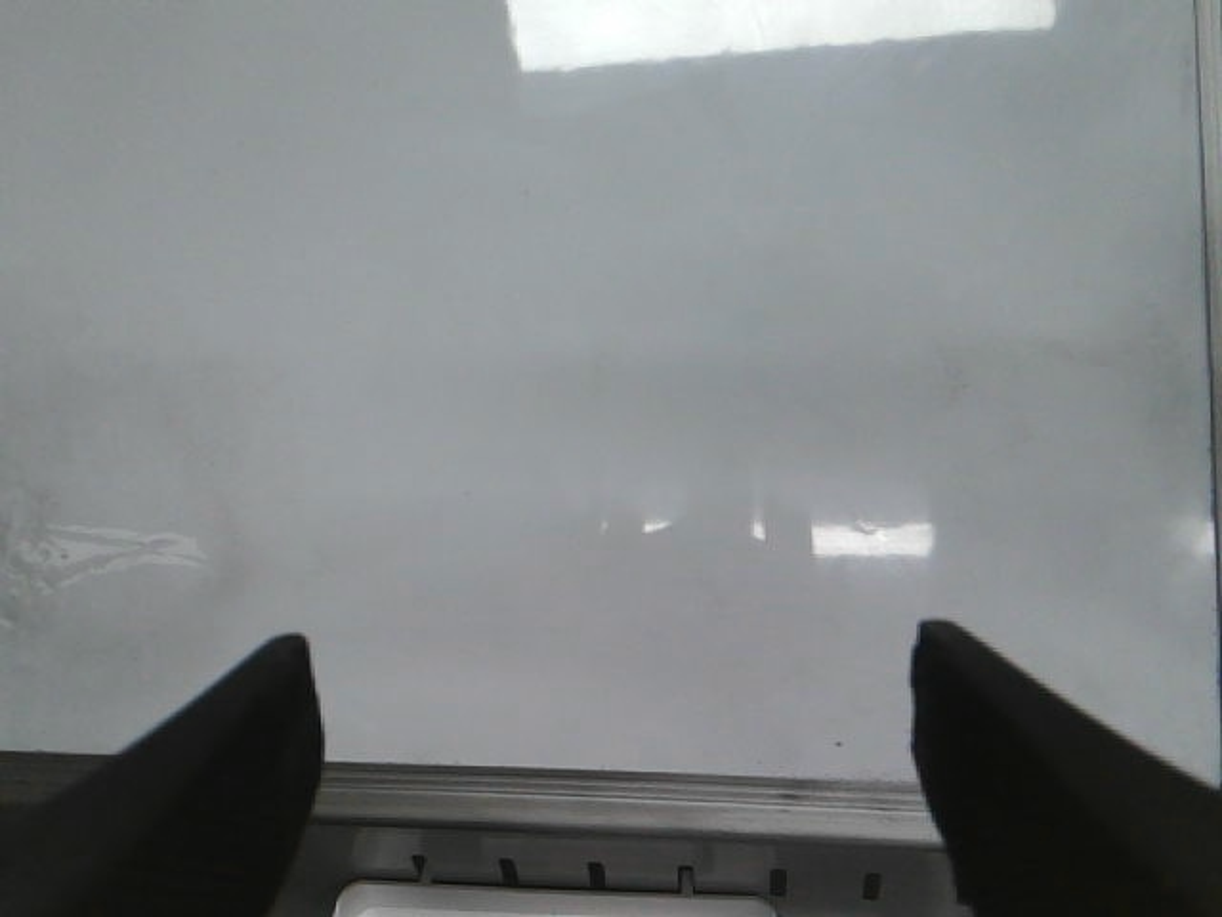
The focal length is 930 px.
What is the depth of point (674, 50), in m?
0.309
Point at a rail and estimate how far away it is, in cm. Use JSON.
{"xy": [631, 795], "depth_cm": 30.6}
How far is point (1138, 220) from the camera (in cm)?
29.4
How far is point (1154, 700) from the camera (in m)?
0.293
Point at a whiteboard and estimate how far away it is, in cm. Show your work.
Location: (571, 287)
Endpoints: (610, 67), (610, 767)
Size in pixels = 767 - 67 = 700 px
Real size: about 23.1 cm
Distance from the camera = focal length * real size / size in pixels = 930 * 23.1 / 700 = 30.7 cm
